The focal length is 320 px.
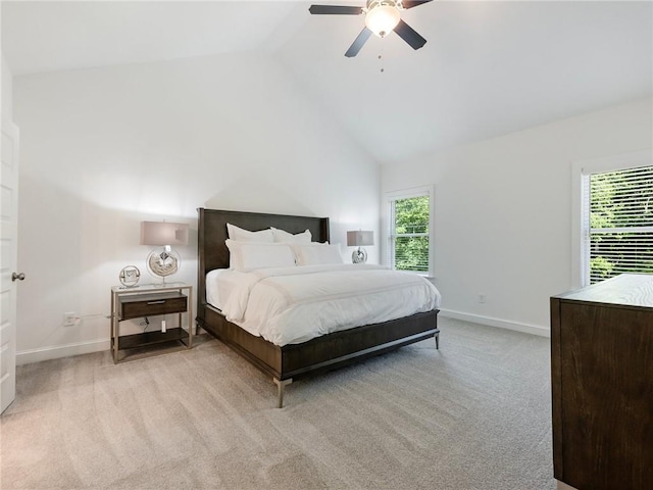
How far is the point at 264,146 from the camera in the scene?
15.1 ft

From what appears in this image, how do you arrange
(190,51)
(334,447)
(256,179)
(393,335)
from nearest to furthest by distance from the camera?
(334,447), (393,335), (190,51), (256,179)

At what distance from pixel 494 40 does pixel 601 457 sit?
3652 millimetres

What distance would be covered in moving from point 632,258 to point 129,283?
17.9 ft

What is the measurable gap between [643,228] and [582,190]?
0.69 m

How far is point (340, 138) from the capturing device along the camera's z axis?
5.55m

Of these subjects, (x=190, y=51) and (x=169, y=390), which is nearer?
(x=169, y=390)

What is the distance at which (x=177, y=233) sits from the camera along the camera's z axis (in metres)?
3.47

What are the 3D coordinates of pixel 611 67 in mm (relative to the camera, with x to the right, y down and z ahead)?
(2826, -1754, 3133)

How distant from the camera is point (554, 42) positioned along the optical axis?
3.07m

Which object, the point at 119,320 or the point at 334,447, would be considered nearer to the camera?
the point at 334,447

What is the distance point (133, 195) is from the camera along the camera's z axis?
11.7ft

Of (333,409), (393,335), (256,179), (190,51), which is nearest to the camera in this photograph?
(333,409)

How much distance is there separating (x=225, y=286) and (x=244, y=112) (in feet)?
8.48

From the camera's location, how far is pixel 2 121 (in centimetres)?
205

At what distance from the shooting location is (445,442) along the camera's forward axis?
5.97 ft

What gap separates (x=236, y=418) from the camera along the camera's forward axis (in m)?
2.07

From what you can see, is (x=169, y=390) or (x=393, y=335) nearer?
(x=169, y=390)

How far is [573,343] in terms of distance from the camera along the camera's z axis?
122cm

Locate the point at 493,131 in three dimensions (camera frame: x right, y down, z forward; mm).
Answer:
(2294, -1565, 4348)

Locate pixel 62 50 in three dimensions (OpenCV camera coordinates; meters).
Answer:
(-2.27, -1.67, 2.71)

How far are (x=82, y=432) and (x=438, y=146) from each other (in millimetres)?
5250

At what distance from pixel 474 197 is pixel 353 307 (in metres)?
3.07
